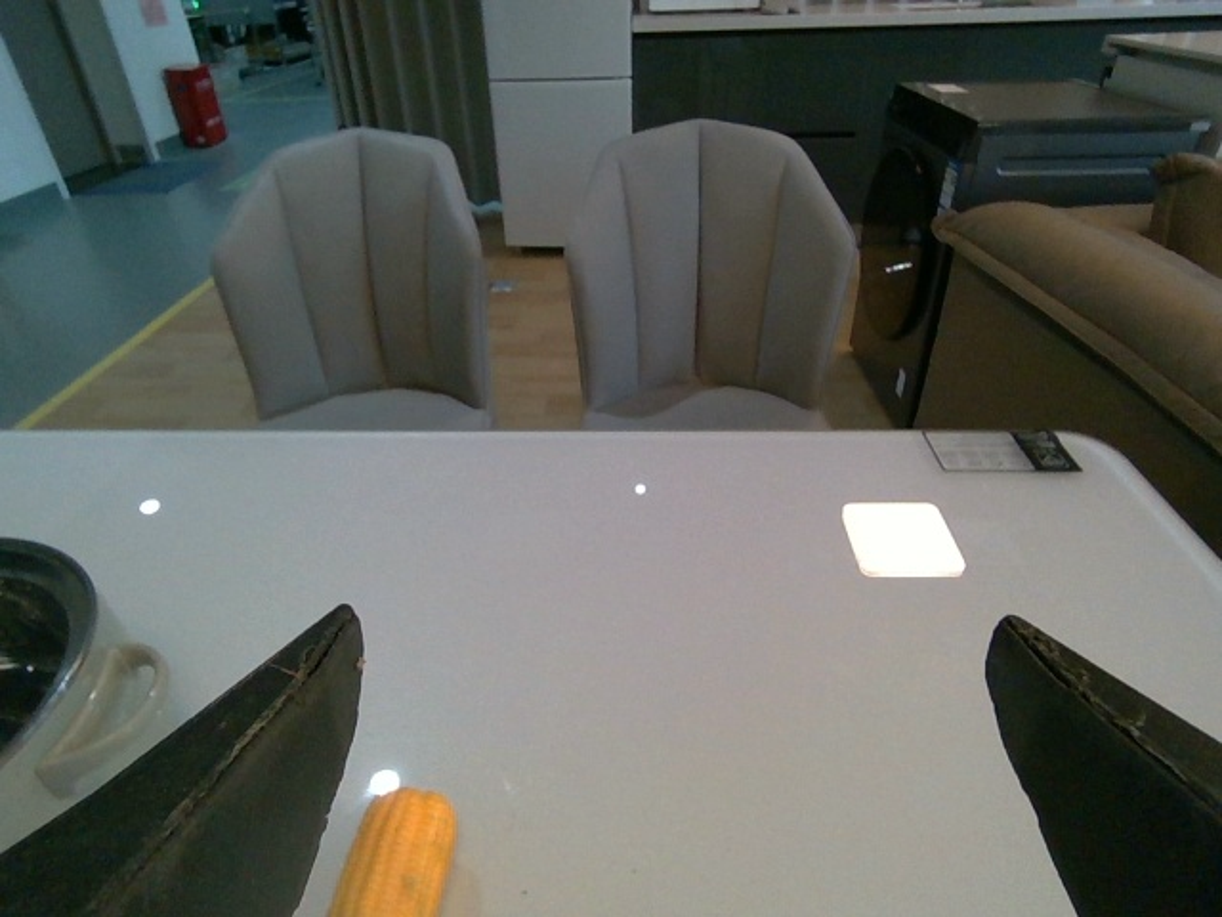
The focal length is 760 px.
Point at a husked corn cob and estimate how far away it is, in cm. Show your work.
Position in the image: (401, 854)
Opposite edges: (354, 845), (445, 873)
Apparent span = √((445 − 354)² + (873 − 845)²) = 95 px
Actual span ≈ 4.8 cm
Depth = focal length × actual span / apparent span = 760 × 4.8 / 95 = 38.4 cm
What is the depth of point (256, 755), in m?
0.074
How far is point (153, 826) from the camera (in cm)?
6.3
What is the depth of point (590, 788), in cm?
46.6
